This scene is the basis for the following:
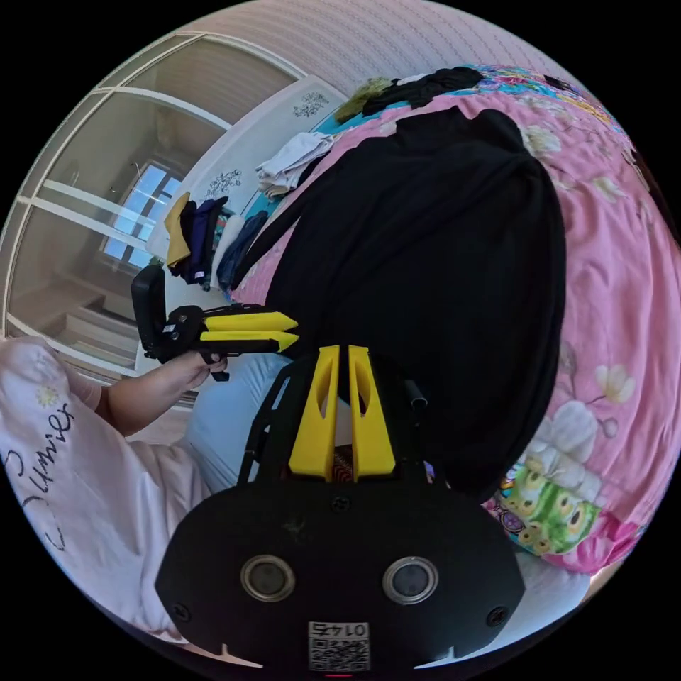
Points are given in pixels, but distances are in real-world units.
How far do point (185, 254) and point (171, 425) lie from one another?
129.4cm

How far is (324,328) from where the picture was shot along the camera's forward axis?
0.293 metres

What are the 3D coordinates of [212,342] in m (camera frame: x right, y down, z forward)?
(-0.127, -0.004, 0.174)

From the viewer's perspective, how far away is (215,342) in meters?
0.175

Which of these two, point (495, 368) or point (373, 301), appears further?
point (373, 301)

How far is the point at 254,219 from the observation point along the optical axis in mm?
716

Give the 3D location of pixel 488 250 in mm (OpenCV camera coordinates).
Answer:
(148, -95, 152)

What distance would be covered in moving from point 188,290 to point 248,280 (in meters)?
0.992

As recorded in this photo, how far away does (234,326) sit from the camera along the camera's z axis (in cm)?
18.8

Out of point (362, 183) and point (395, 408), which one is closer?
point (395, 408)

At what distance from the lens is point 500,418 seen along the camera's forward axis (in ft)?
0.428

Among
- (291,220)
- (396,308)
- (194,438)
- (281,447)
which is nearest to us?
(281,447)

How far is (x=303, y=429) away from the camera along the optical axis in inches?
2.78

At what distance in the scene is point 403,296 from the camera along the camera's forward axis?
0.211 m

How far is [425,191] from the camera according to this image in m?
0.211

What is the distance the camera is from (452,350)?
0.169 m

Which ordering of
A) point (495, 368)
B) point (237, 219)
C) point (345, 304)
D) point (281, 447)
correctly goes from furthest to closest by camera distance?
point (237, 219) > point (345, 304) > point (495, 368) > point (281, 447)

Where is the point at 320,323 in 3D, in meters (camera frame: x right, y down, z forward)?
(-0.029, -0.034, 0.299)

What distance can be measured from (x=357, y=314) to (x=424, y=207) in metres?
0.169

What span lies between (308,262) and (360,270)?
0.133 meters

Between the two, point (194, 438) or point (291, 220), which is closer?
point (194, 438)

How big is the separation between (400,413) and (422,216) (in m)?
0.246

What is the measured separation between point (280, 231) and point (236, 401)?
1.597ft
